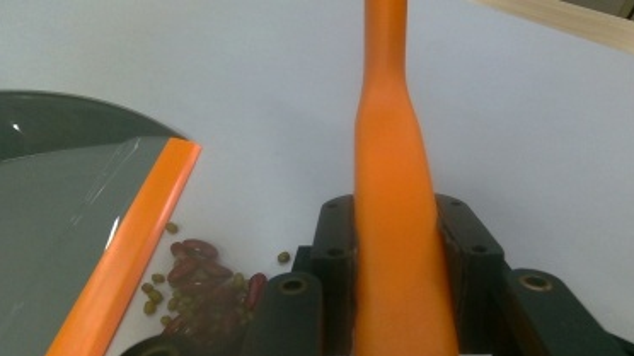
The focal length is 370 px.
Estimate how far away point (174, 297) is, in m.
0.153
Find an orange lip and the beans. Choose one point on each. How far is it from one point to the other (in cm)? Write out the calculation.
Orange lip: pixel (115, 273), depth ≈ 15.2 cm
Beans: pixel (201, 281), depth ≈ 15.6 cm
Offset across the image ≈ 3.4 cm
Depth offset = 15.6 - 15.2 = 0.4 cm
Distance = √(offset across the image² + depth offset²) = √(3.4² + 0.4²) = 3.4 cm
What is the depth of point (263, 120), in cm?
22.1
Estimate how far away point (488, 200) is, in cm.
18.4
